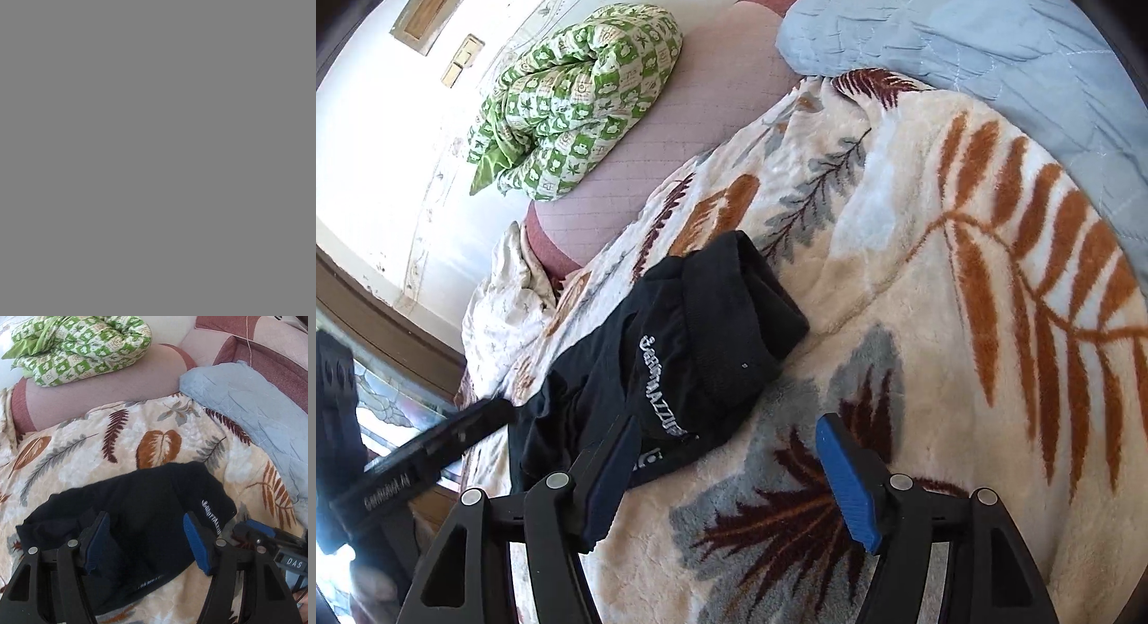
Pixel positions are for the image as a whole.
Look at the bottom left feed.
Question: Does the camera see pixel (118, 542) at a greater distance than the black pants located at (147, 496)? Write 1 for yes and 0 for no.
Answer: 0

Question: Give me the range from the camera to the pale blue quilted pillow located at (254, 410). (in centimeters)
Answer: The z-distance from the camera to the pale blue quilted pillow located at (254, 410) is 30.1 cm.

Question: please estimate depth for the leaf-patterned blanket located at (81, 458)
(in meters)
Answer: The leaf-patterned blanket located at (81, 458) appears at a camera distance of 0.298 m.

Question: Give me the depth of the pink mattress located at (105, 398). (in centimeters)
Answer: Looking through the camera, the pink mattress located at (105, 398) is about 43.8 cm away.

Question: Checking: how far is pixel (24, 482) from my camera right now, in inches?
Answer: In this image, the depth of pixel (24, 482) is roughly 9.6 in.

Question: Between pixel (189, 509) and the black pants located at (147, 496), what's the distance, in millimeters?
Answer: As the crow flies, pixel (189, 509) to the black pants located at (147, 496) is 62 mm.

